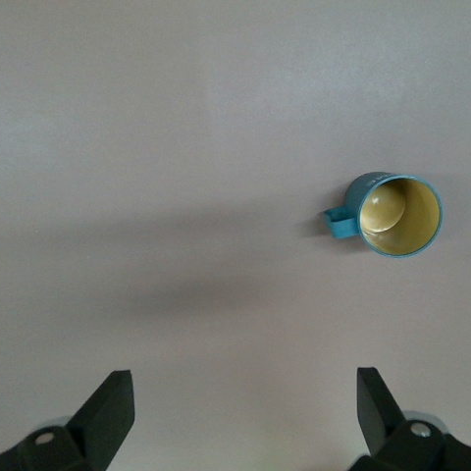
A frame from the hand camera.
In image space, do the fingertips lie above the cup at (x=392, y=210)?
No.
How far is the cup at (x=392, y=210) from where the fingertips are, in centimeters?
Looks like 34.5cm.
